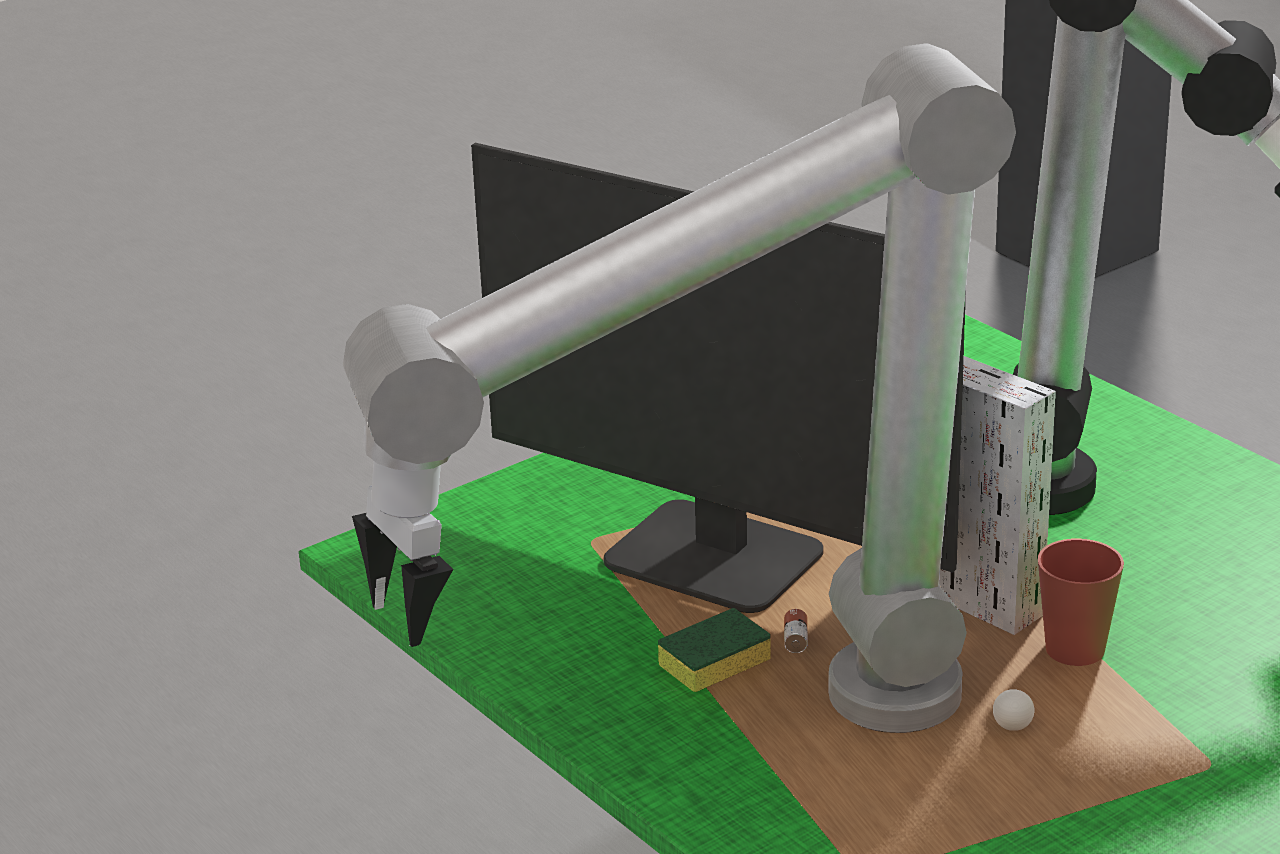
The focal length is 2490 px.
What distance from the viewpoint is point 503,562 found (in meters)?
2.917

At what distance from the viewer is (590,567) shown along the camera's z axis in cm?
290.1

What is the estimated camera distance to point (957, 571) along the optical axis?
9.105ft

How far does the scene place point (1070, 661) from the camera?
269.1 cm

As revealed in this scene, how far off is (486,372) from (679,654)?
533mm

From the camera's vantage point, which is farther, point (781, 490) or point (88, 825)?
point (88, 825)

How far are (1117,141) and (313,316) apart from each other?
1.627m

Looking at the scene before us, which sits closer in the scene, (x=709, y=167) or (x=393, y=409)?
(x=393, y=409)

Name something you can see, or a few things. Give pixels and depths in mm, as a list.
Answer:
- battery (795, 631): 2723 mm
- ball (1013, 710): 2569 mm

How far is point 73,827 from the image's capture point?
3.559 metres

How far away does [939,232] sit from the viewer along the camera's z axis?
2.356m

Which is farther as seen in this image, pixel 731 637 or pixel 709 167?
pixel 709 167

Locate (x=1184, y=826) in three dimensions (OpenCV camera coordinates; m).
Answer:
(0.535, 0.393, 2.448)

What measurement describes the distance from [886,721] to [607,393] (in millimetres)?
541

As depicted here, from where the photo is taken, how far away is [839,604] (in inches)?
102.89

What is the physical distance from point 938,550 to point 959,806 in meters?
0.260

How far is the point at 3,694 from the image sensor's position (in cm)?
385.5

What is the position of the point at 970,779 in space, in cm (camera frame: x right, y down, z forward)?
(33.5, 35.8, 252.5)
